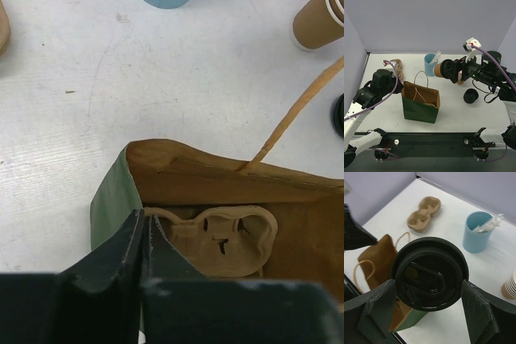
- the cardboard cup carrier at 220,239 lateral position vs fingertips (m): 0.09 right
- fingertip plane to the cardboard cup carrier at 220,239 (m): 0.12
